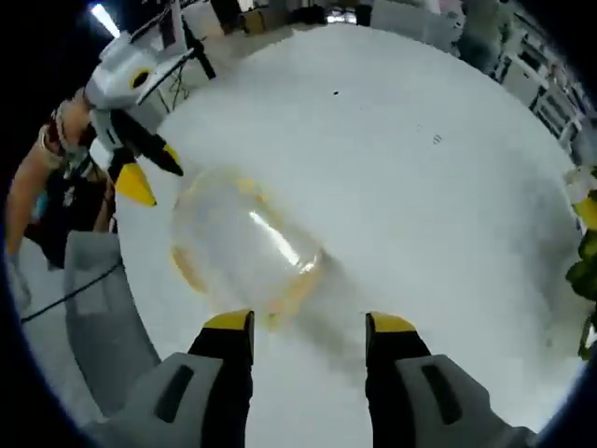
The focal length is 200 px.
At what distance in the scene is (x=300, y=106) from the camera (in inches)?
12.86

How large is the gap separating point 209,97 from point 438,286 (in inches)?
26.75

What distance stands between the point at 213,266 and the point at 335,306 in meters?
0.175

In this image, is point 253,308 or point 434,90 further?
point 434,90

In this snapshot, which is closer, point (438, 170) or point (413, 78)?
point (438, 170)

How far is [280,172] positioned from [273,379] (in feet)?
0.934

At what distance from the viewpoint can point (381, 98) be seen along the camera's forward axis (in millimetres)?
300

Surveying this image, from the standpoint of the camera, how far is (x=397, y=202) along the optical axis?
0.756ft

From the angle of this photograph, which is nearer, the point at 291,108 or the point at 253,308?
the point at 253,308

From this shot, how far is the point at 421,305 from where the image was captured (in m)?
0.185

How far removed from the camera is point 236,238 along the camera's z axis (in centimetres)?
26.2

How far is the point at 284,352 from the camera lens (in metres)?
0.200

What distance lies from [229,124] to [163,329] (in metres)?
0.419

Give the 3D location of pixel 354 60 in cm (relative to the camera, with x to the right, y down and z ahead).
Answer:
(12.9, -44.2, 37.2)

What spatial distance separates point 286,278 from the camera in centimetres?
23.0

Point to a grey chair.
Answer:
(108, 317)

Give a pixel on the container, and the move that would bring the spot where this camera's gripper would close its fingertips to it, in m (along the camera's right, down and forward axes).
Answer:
(244, 245), offset (-0.092, -0.032, 0.128)

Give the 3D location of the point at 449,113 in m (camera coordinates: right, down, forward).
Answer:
(0.282, -0.224, 0.262)

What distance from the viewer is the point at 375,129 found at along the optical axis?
276 millimetres
